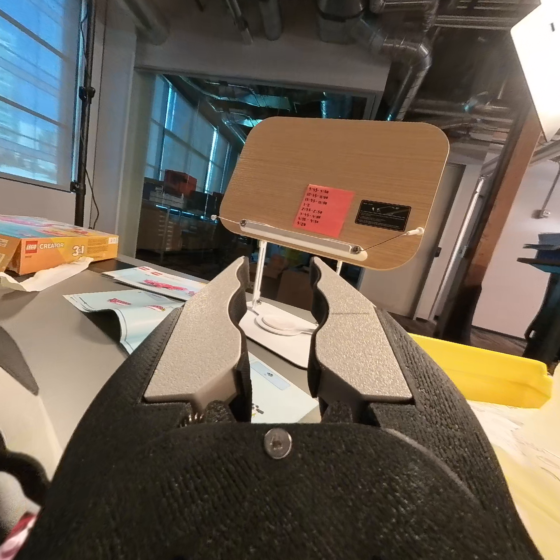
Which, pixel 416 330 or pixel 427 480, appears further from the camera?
pixel 416 330

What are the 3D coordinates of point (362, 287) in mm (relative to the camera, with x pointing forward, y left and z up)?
(3994, -1406, -121)

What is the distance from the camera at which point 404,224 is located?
0.34m

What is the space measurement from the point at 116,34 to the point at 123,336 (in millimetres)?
4150

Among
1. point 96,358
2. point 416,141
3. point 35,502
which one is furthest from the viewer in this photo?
point 416,141

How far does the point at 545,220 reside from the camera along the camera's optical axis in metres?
3.79

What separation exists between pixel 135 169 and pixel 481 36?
13.452ft

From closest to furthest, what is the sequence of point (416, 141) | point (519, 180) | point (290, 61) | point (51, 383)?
point (51, 383) < point (416, 141) < point (519, 180) < point (290, 61)

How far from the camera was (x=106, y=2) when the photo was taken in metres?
2.66

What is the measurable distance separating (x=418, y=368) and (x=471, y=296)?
9.913ft

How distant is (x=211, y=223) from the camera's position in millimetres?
4788

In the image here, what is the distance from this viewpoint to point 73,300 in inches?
13.48

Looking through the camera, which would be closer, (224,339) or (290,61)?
(224,339)

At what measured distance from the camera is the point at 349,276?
14.123 ft

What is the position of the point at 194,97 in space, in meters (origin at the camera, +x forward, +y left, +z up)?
(4.146, 1.516, 3.225)

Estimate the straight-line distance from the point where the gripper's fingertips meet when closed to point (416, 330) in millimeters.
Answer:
3655

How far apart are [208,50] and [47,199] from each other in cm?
248.2

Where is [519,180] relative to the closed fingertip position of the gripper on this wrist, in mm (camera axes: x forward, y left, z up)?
(2046, -2246, 922)

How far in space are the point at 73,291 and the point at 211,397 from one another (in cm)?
43.4

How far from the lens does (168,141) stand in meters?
4.16

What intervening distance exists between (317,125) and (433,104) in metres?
3.40

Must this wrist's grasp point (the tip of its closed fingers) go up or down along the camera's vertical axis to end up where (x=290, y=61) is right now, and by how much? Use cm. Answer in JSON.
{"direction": "up", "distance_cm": 230.3}

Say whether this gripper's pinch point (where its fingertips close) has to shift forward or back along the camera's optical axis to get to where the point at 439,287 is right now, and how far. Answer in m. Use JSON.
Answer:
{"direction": "forward", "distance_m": 3.545}

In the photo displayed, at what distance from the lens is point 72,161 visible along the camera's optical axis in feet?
9.34

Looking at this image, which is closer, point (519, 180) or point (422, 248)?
point (519, 180)

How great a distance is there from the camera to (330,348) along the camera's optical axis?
76mm

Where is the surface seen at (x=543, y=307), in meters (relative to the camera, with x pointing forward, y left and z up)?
(1.929, -2.161, -0.226)
